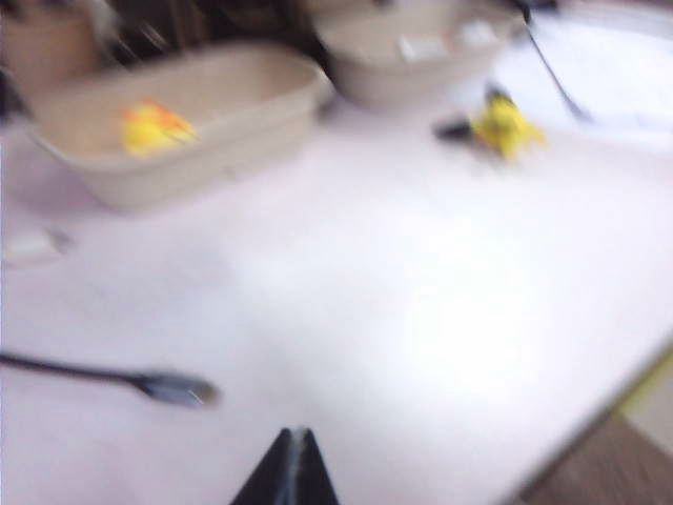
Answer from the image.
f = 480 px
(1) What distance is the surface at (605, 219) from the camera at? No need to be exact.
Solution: 0.30 metres
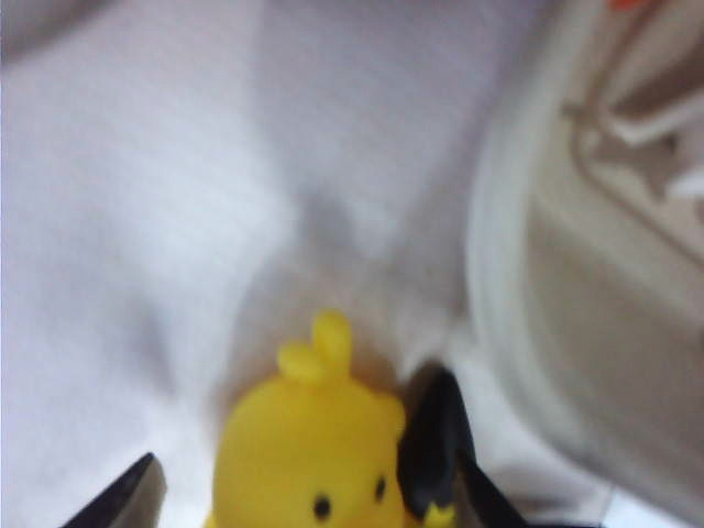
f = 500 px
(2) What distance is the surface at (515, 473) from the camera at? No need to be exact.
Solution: 0.13 metres
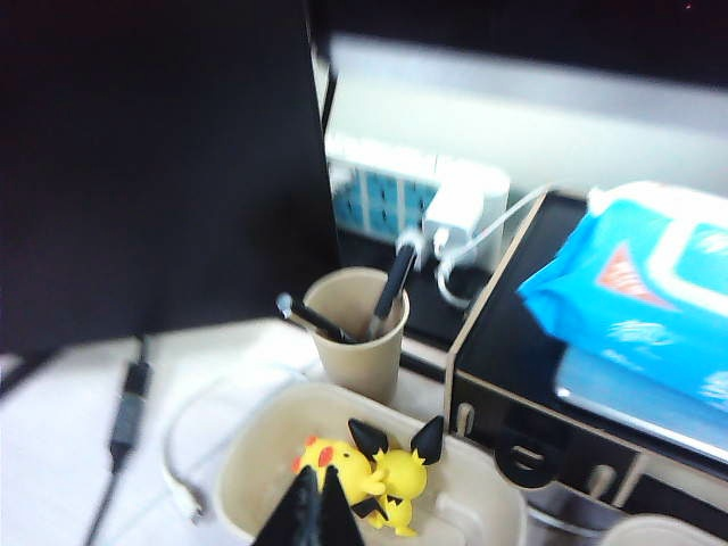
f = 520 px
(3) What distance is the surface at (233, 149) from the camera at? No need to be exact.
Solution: 0.31 metres
